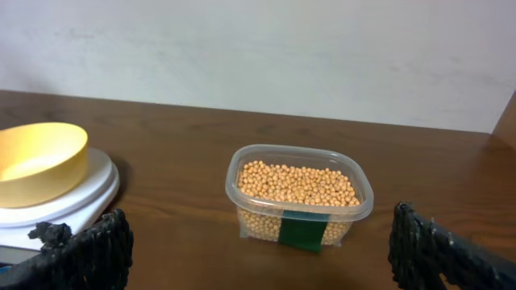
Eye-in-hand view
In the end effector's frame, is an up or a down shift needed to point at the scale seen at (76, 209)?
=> Down
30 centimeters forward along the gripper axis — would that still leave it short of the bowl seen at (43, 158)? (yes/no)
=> No
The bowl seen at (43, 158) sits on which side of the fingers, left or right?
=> Left
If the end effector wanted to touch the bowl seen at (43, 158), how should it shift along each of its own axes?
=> Left by 27.1 centimeters, down by 8.3 centimeters and forward by 21.9 centimeters
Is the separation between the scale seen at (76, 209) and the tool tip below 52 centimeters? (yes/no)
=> Yes
